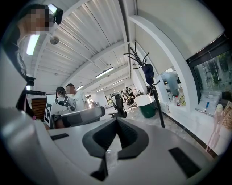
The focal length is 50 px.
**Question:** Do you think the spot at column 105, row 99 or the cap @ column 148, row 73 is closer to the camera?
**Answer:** Closer: the cap @ column 148, row 73

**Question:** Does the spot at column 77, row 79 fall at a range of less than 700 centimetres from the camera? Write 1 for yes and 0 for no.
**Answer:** 1

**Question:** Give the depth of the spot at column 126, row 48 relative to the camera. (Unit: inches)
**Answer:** Roughly 74.3 inches.

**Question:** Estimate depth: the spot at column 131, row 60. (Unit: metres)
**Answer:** Somewhere near 2.814 metres.

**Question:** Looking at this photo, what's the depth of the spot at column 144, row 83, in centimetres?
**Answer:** 297.2 centimetres or so.

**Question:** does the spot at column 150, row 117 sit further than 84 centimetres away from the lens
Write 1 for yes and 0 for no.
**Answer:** 1

